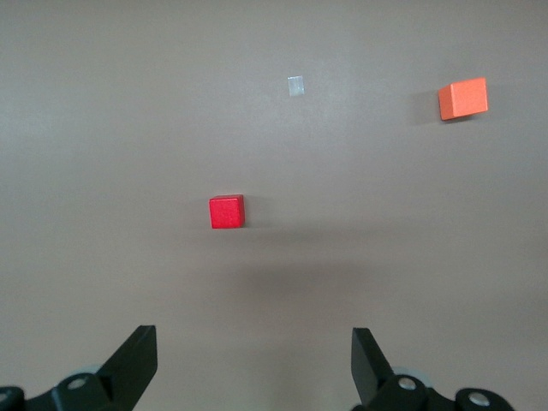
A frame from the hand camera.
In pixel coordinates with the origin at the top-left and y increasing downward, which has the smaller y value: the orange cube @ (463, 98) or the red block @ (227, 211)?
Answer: The orange cube
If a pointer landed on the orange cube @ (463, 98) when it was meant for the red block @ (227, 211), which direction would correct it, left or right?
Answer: Left
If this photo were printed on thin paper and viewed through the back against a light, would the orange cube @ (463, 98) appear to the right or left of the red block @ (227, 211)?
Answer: Left
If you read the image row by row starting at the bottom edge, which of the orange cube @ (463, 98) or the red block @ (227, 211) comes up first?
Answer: The red block
